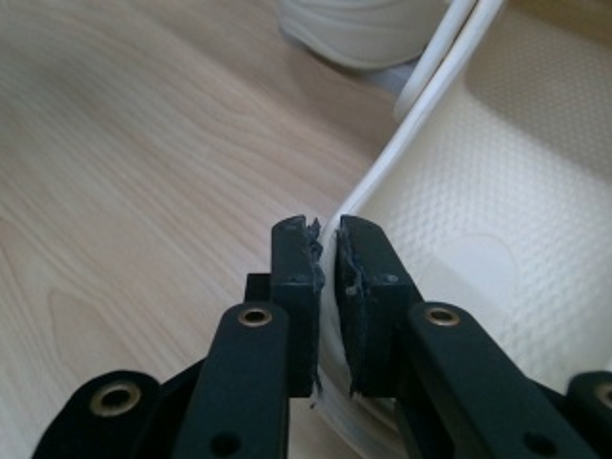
The picture puts the spot at <373, 230> at a depth of 3.8 inches.
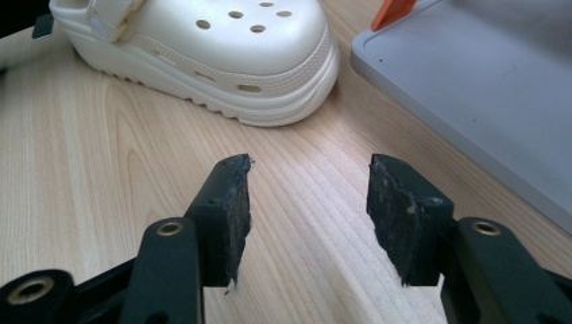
The picture puts the spot at <302, 228> at a depth of 6.7 inches.
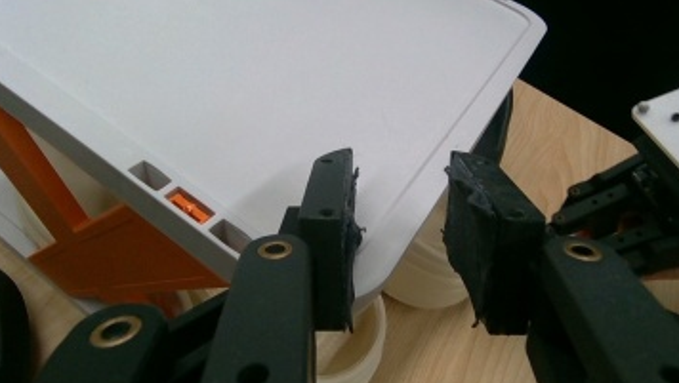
The picture puts the spot at <155, 159> at a depth of 4.2 inches.
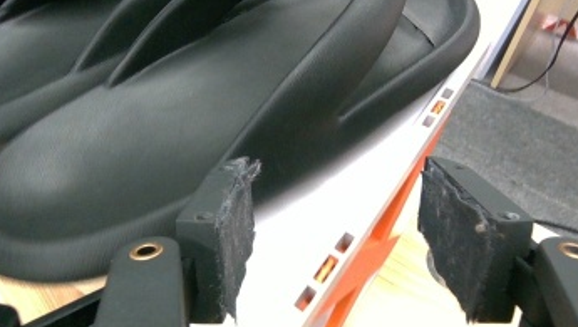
The picture puts the spot at <562, 89> at a depth of 55.6 inches.
